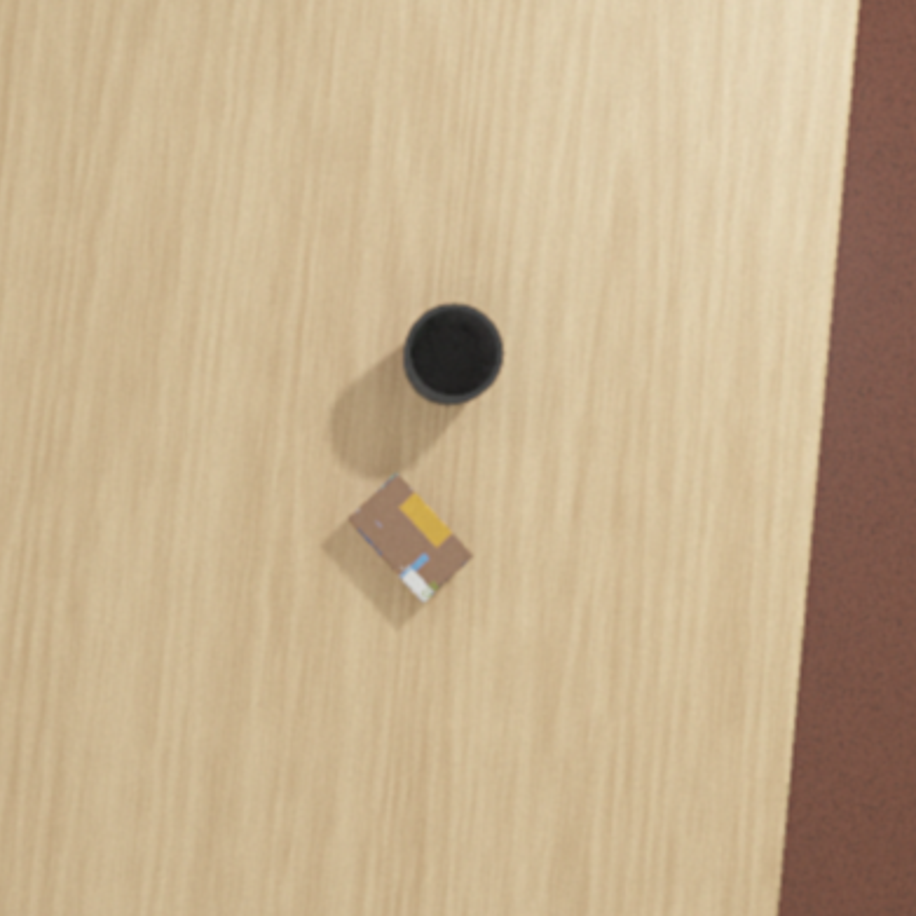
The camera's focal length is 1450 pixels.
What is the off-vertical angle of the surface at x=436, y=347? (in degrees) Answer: 89°
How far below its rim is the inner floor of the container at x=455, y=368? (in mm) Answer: 45 millimeters
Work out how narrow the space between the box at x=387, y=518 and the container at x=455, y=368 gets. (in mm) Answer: 44 millimeters
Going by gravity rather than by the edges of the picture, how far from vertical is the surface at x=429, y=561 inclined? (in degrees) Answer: 90°
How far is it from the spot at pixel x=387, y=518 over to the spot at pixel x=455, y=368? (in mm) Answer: 97 millimeters
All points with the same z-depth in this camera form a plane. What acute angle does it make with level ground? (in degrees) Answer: 7°
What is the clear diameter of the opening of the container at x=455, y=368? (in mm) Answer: 48 millimeters
